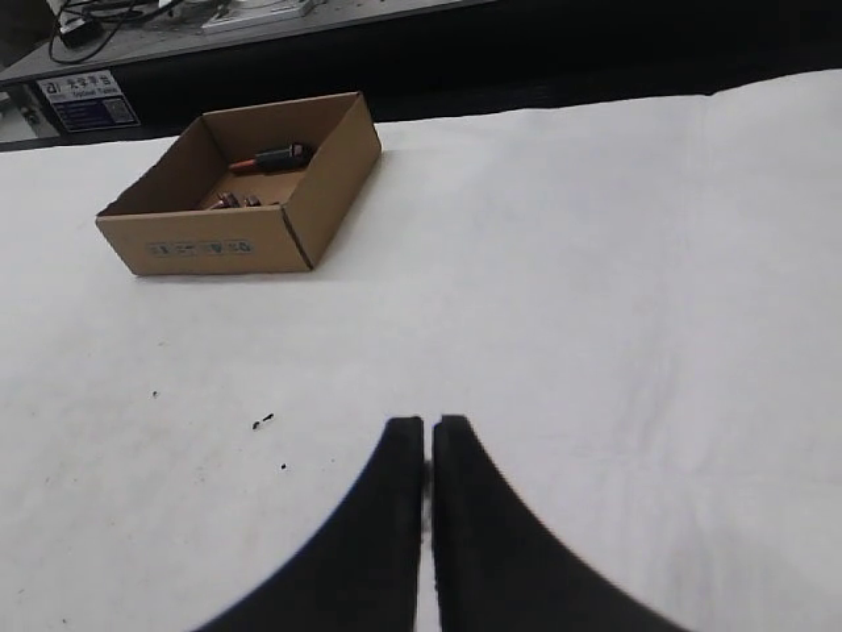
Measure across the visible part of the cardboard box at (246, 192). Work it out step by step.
Real size ≈ 18.5 cm
Edge pixels: (100, 212), (366, 176)
Apparent size = √((366 − 100)² + (212 − 176)²) = 268 px
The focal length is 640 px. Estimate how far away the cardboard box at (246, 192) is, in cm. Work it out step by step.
Depth = focal length × real size ÷ apparent size = 640 × 18.5 ÷ 268 = 44.2 cm
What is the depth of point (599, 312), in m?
0.330
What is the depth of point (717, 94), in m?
0.455
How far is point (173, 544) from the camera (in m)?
0.292
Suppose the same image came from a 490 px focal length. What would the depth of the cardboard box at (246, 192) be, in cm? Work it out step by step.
Depth = focal length × real size ÷ apparent size = 490 × 18.5 ÷ 268 = 33.8 cm
